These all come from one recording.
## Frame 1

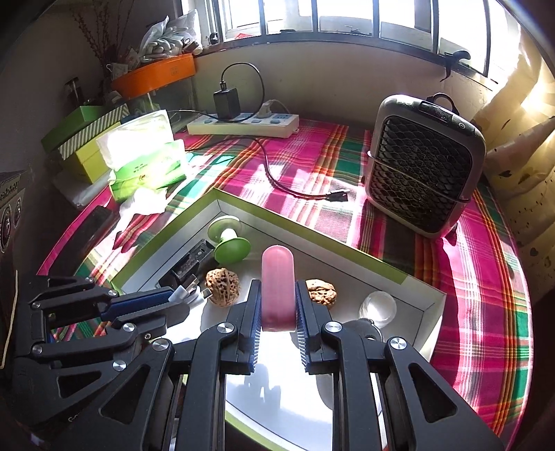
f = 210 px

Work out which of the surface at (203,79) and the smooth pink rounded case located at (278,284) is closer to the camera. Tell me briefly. The smooth pink rounded case located at (278,284), it seems.
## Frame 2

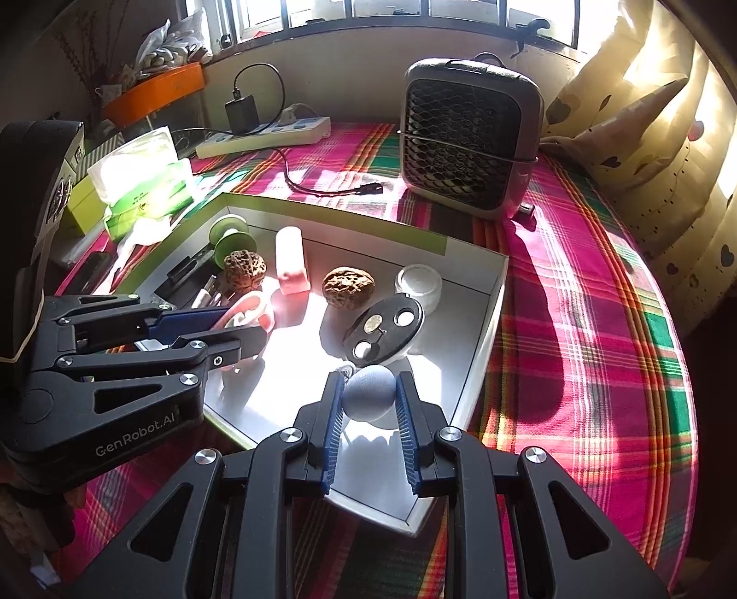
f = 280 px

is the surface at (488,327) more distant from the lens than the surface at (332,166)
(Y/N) N
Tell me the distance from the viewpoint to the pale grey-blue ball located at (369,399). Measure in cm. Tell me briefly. About 10.6 cm.
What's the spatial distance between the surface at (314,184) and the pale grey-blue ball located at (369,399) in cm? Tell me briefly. ~24.5 cm
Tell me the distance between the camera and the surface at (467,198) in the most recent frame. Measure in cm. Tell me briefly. It's about 20.9 cm away.
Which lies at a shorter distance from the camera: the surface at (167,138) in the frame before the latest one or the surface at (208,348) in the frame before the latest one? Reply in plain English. the surface at (208,348) in the frame before the latest one
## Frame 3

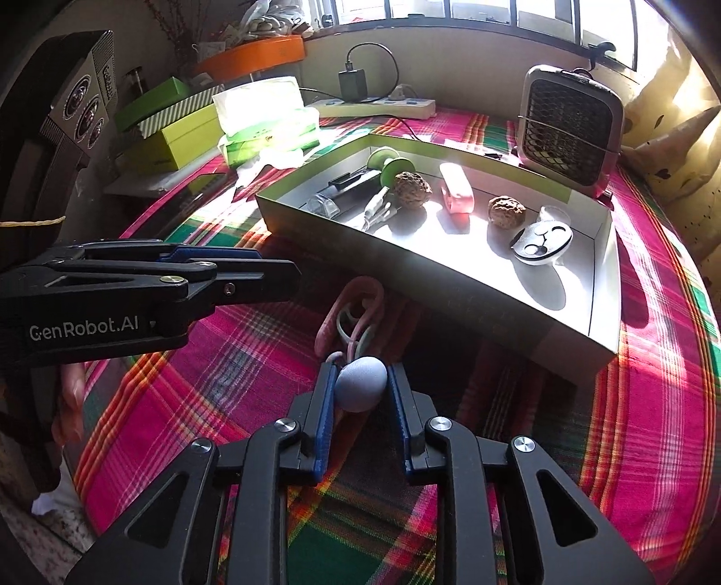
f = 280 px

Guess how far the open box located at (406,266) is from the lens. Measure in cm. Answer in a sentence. The camera is 13.8 cm from the open box located at (406,266).
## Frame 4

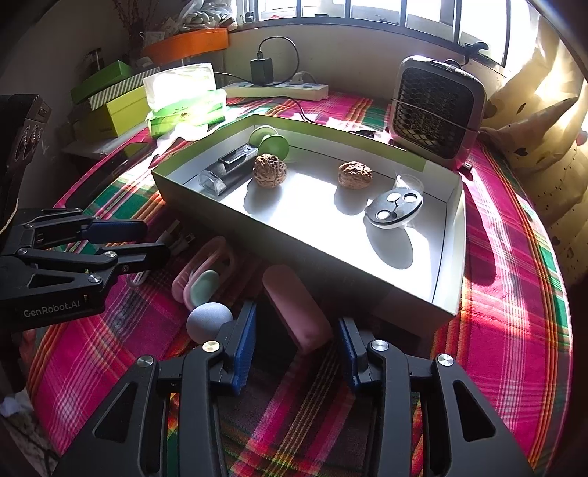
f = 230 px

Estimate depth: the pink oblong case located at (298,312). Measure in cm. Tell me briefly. Close to 10.6 cm.
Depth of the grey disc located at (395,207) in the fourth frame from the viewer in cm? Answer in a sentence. The grey disc located at (395,207) in the fourth frame sits about 15.1 cm away.
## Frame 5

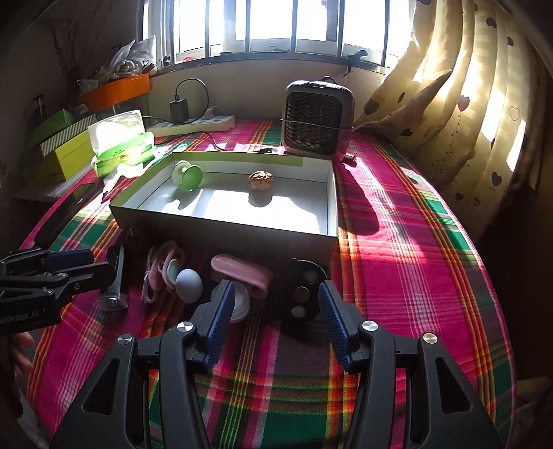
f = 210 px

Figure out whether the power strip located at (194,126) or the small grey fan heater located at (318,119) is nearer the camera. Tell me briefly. That would be the small grey fan heater.
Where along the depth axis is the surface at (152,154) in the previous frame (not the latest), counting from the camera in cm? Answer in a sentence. The camera is 27.0 cm from the surface at (152,154) in the previous frame (not the latest).
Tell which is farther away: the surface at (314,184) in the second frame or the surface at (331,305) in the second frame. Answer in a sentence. The surface at (314,184) in the second frame is the more distant one.
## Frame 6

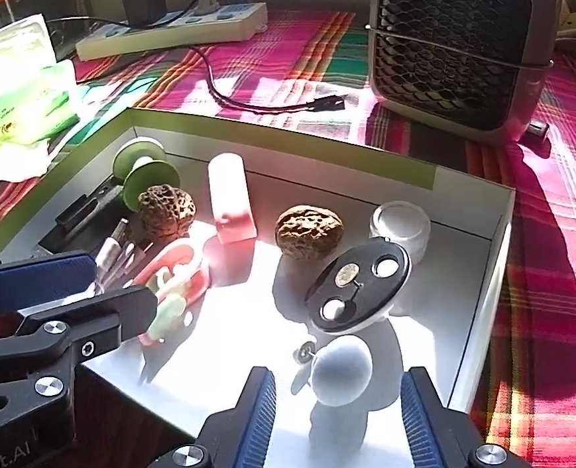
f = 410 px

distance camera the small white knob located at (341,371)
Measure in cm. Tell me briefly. 13.1 cm.
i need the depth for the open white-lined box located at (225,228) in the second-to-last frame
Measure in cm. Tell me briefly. Roughly 16.9 cm from the viewpoint.
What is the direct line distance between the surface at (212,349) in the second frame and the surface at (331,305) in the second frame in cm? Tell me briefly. Close to 7.3 cm.
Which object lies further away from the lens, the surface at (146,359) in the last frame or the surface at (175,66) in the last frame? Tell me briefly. The surface at (175,66) in the last frame, I'd say.
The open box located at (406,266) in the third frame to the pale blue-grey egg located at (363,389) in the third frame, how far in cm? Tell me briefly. 6.5 cm
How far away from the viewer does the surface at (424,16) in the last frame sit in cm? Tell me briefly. About 20.6 cm from the camera.
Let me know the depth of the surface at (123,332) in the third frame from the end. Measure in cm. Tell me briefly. It's roughly 11.3 cm from the lens.
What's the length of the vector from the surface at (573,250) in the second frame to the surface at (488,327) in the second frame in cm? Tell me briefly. My estimate is 15.8 cm.
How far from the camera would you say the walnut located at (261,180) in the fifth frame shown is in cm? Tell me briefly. Roughly 24.7 cm.
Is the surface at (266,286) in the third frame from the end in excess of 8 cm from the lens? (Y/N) Y
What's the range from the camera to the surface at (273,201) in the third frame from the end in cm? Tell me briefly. It's about 18.3 cm away.
